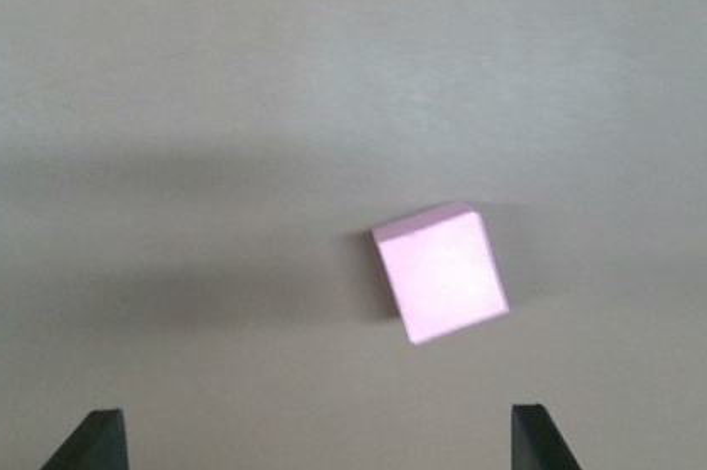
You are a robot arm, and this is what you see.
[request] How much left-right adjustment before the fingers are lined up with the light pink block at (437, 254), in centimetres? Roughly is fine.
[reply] 6 right
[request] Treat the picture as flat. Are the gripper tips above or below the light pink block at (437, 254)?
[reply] below
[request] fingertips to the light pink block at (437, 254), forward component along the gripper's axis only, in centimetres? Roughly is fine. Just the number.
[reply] 22
